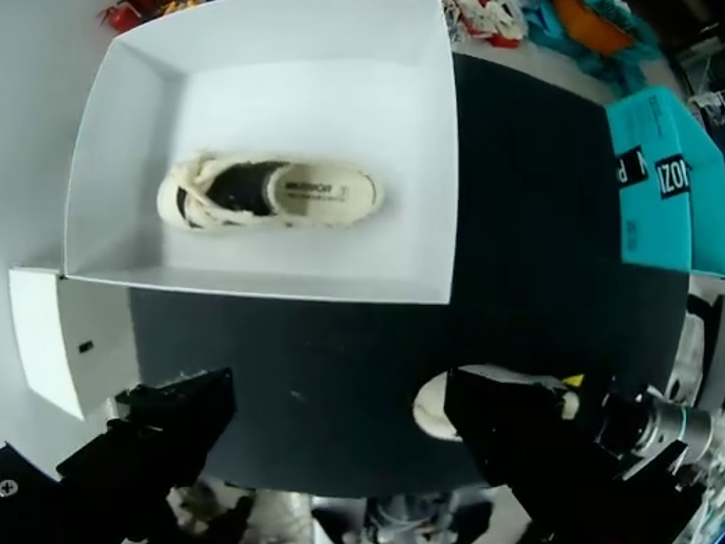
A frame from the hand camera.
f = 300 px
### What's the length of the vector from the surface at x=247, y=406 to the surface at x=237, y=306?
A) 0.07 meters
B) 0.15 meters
B)

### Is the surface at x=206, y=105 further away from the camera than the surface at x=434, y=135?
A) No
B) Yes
B)

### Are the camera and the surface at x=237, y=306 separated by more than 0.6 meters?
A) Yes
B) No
B)

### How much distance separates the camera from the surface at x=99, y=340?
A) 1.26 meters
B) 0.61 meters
B)

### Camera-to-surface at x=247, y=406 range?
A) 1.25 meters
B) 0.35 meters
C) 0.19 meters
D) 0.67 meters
B)

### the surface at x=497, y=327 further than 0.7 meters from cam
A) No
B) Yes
A)

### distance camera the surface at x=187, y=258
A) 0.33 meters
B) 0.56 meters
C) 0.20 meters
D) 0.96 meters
A)

